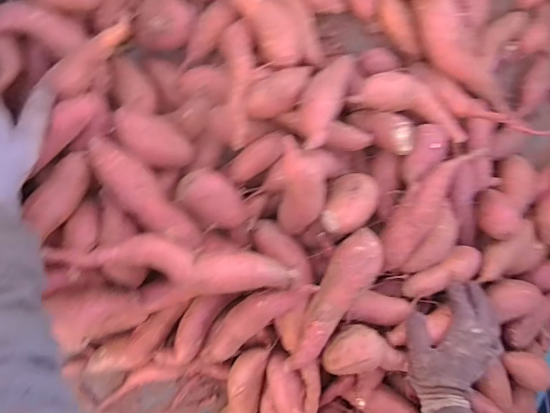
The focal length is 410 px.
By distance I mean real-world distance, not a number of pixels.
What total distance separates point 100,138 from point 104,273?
0.506 feet

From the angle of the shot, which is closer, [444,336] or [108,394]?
[444,336]

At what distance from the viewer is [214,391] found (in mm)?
577

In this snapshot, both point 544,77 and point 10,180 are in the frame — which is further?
point 544,77

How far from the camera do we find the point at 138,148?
456 mm

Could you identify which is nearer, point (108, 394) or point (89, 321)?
point (89, 321)

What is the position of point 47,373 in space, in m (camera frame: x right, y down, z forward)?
(-0.181, 0.133, 0.324)

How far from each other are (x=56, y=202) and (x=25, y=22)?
0.198 m

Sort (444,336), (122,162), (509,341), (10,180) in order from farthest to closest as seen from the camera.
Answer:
(509,341)
(444,336)
(122,162)
(10,180)

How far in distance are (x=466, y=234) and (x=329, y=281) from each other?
246 mm

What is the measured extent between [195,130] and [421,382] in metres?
0.411

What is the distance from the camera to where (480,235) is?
1.960 feet

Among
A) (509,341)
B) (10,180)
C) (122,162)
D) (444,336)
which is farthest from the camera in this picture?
(509,341)

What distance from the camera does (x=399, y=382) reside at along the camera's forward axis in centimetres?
53.1

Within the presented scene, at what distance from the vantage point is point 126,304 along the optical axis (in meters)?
0.480

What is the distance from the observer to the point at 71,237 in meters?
0.461

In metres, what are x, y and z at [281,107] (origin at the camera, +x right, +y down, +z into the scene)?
(0.007, -0.116, 0.478)

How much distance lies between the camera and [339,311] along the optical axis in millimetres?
459

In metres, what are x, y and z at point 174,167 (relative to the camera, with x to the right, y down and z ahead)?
(-0.118, -0.045, 0.480)

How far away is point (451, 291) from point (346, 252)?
15.9 centimetres

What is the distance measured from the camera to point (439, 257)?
1.731 feet

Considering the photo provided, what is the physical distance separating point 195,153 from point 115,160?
0.323 ft

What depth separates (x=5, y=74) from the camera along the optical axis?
46.2cm
